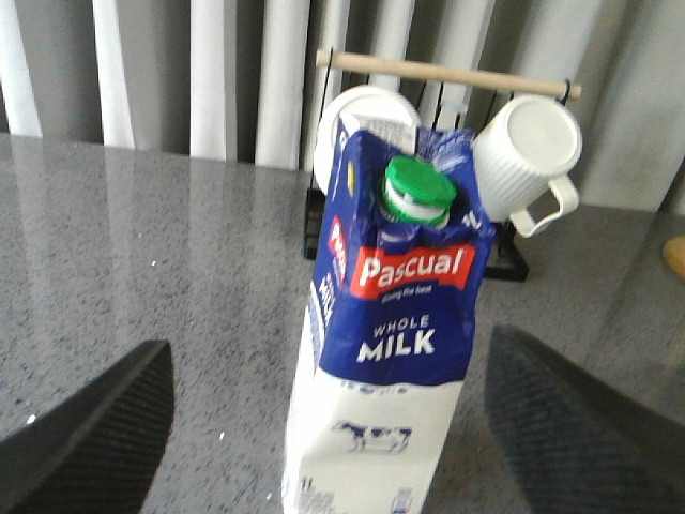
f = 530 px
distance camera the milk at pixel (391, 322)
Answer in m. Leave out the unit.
0.218
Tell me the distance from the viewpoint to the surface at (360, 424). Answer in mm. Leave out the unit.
245
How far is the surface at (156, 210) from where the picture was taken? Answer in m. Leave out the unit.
0.551
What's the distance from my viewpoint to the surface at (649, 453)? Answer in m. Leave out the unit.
0.067
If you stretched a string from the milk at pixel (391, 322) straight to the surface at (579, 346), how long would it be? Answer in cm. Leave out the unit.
29.9
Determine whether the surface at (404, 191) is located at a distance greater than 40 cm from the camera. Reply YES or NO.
NO
